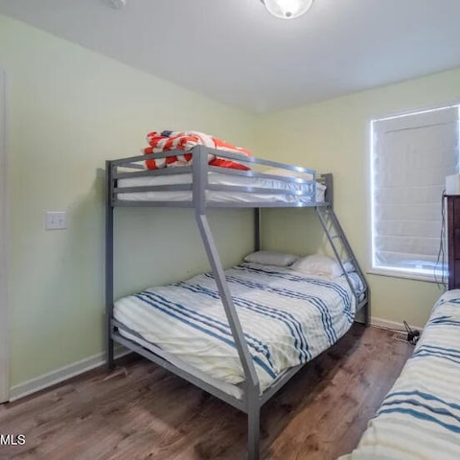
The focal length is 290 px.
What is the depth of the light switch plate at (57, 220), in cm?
198.1
